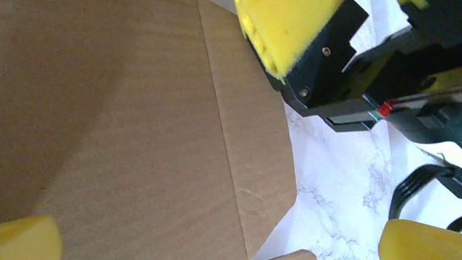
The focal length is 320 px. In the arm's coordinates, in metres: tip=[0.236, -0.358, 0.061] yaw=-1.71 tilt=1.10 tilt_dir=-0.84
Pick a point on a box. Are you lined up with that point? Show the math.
Box: at (120, 114)
Where the gripper would land if lowered vertically: (120, 227)
Offset right in the image ≈ -0.004 m
Offset up in the image ≈ 0.046 m
Image right, in the arm's axes = (cos(yaw), sin(yaw)) = (cos(-1.71), sin(-1.71)) = (-0.139, -0.990)
Image up, in the arm's axes = (-sin(yaw), cos(yaw)) = (0.990, -0.139)
Move = offset right · image right + offset up · image up = -0.004 · (-0.139, -0.990) + 0.046 · (0.990, -0.139) = (0.046, -0.002) m
Goal = tip + move = (0.236, -0.358) + (0.046, -0.002) = (0.282, -0.360) m
Distance to move = √(0.046² + (-0.002)²) = 0.046 m
Lined up (within 0.02 m)? 0.046 ≥ 0.02, so no
